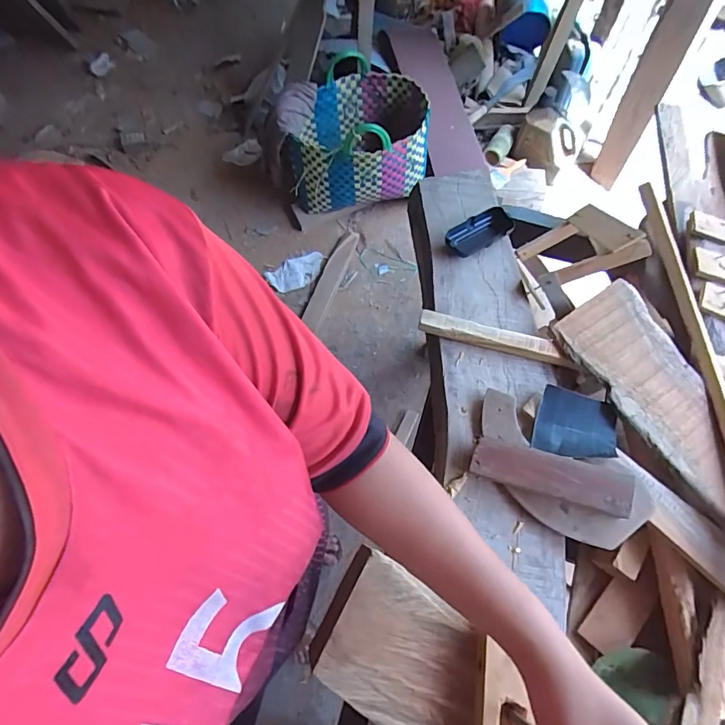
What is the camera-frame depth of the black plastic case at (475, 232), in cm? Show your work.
Opposite edges: (449, 249), (507, 214)
Actual size across the view ~ 10.7 cm
Apparent size = sqrt((507 - 449)**2 + (249 - 214)**2) = 68 px
Focal length ~ 450 px
Depth = focal length * actual size / apparent size = 450 * 10.7 / 68 = 70.8 cm
